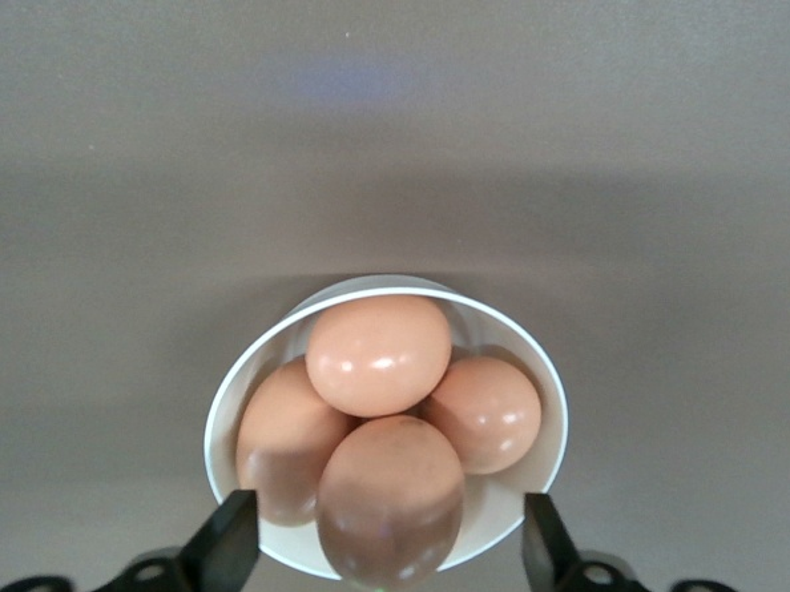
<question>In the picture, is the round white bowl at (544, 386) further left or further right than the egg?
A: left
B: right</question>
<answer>B</answer>
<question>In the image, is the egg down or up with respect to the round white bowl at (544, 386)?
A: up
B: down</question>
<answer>B</answer>
